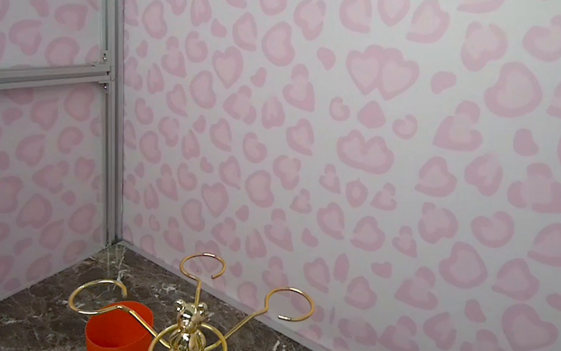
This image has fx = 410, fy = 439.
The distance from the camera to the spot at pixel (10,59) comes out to 77.1 centimeters.
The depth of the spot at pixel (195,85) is 85.5 centimeters.
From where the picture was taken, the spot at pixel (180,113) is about 89.1 centimeters away.
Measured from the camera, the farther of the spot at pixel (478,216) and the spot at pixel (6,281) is the spot at pixel (6,281).
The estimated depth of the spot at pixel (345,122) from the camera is 70.5 centimeters.
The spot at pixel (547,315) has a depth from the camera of 60.5 centimeters.
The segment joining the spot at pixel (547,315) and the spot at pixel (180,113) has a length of 74.5 centimeters.
